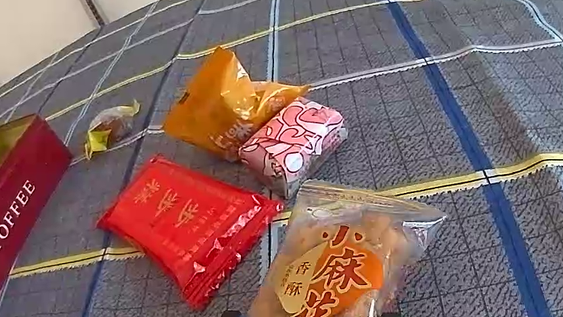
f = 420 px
If a level laser beam moves downward across the image from its top, which of the small gold-wrapped candy @ (110, 129) or the red packet @ (185, 222) does it cross first?
A: the red packet B: the small gold-wrapped candy
Answer: B
Is it false or true that the small gold-wrapped candy @ (110, 129) lies on the side of the pink packet @ (294, 141) opposite the left?
A: false B: true
Answer: A
Imagine arms parked at each side of the frame. Which arm, right or left, would need to stretch less to reach the small gold-wrapped candy @ (110, 129)?
A: right B: left
Answer: B
Making a collage where they overlap and the real depth order is kept, which of the pink packet @ (294, 141) or the small gold-wrapped candy @ (110, 129) goes in front?
A: the pink packet B: the small gold-wrapped candy
Answer: A
Stitching this image onto the right end of a panorama, would the red packet @ (185, 222) sit nearer the stitch line than the far edge?
A: no B: yes
Answer: B
In a left-to-right mirrored copy of this picture, which half holds the red packet @ (185, 222): right or left?
A: left B: right
Answer: B
